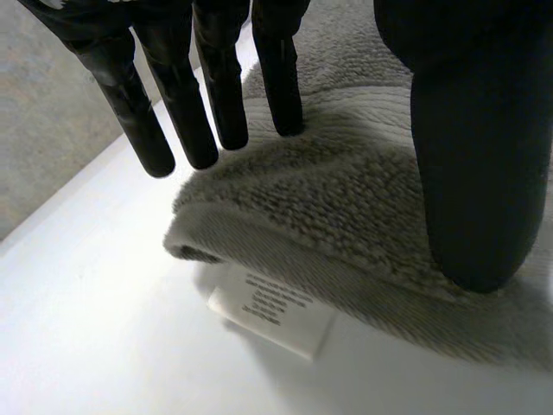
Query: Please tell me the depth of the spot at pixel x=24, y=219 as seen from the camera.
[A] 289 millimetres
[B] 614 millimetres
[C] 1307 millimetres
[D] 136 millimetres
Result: B
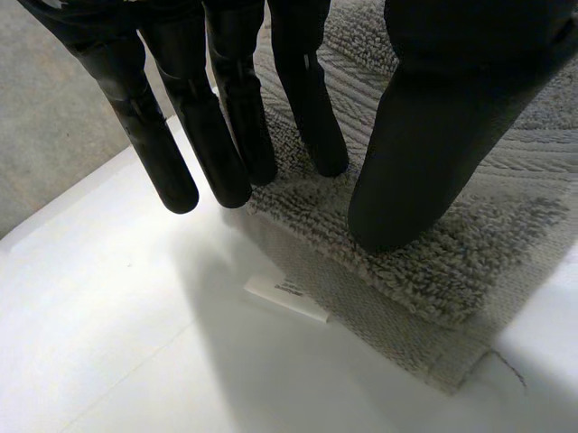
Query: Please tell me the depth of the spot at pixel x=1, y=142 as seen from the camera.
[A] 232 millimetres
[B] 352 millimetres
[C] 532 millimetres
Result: C
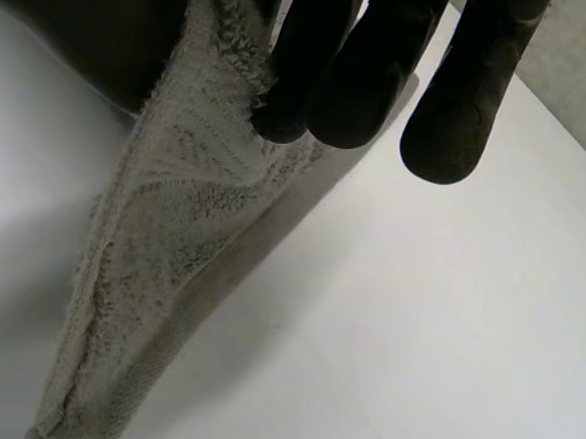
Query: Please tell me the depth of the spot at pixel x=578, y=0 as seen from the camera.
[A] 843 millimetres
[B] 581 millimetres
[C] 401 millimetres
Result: B
